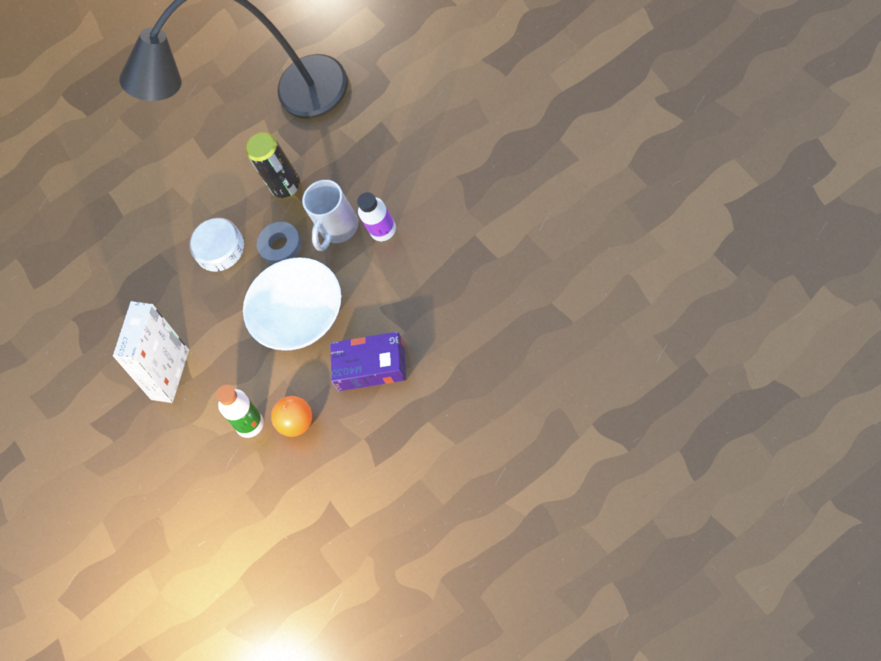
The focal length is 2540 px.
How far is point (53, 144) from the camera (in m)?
4.345
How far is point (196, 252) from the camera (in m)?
4.133
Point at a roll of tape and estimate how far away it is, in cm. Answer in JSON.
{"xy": [277, 233], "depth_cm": 413.2}
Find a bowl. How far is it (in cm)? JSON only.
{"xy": [291, 304], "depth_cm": 408.0}
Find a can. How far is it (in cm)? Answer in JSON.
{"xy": [272, 164], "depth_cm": 408.1}
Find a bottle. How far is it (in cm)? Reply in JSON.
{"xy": [376, 217], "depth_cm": 403.0}
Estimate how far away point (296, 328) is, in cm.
405.8
